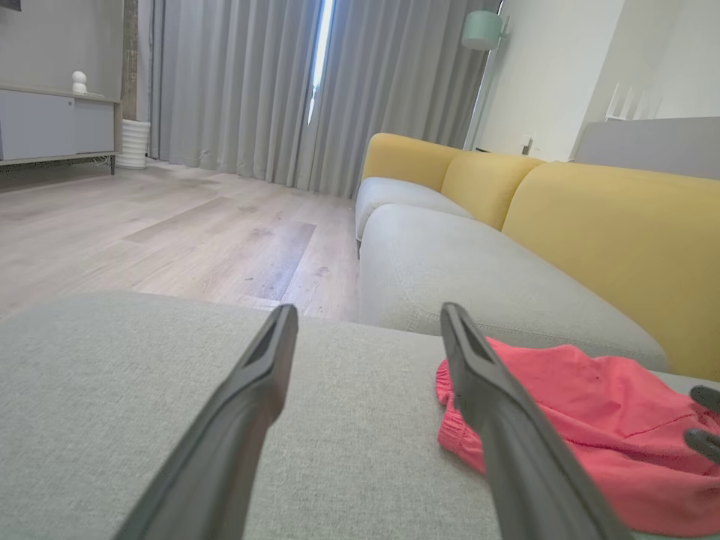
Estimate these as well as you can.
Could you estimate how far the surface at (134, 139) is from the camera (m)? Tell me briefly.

Looks like 2.77 meters.

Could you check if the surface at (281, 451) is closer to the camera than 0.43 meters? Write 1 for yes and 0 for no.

1

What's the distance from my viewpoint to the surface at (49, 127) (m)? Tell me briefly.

Roughly 1.90 meters.

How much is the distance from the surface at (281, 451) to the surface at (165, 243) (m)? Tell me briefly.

Close to 1.56 meters.

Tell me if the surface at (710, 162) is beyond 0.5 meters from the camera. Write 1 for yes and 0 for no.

1

